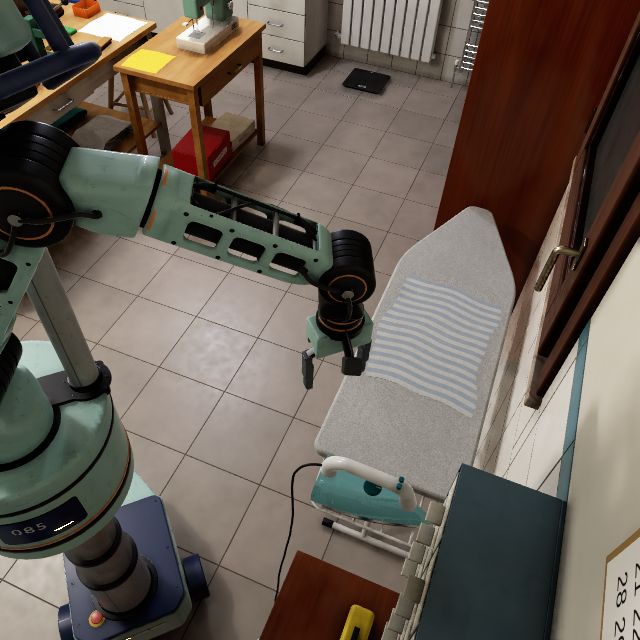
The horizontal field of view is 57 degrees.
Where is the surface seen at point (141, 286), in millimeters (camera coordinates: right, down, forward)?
(-904, -170, 2961)

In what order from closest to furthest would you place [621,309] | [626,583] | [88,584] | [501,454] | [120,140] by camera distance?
[626,583]
[621,309]
[501,454]
[88,584]
[120,140]

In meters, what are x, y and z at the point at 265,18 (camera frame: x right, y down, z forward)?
(-0.393, -2.175, 4.218)

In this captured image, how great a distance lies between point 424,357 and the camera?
5.322 feet

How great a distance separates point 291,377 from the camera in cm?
263.1

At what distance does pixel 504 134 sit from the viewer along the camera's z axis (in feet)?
6.257

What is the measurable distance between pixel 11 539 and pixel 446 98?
4.146 m

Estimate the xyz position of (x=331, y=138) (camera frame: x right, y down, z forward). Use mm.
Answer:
(77, -1218, 3923)

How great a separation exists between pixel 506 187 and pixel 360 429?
1.082 metres

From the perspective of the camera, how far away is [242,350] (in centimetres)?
272.0

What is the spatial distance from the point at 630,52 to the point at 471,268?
0.730m

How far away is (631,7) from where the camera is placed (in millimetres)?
1535

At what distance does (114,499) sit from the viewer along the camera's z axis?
1.167m

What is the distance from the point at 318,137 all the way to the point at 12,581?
304.3cm

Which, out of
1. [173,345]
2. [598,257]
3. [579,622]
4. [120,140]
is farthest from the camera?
[120,140]

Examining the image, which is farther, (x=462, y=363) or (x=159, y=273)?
(x=159, y=273)

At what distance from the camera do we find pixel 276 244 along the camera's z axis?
0.677 meters

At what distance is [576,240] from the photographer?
49.57 inches

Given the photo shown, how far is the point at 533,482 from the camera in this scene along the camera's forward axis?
986mm

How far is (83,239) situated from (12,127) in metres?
2.731

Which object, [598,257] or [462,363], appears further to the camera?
[462,363]

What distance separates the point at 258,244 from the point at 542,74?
142.7cm
